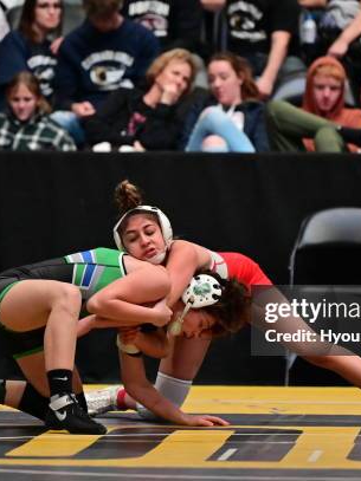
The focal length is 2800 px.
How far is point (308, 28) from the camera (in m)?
19.422
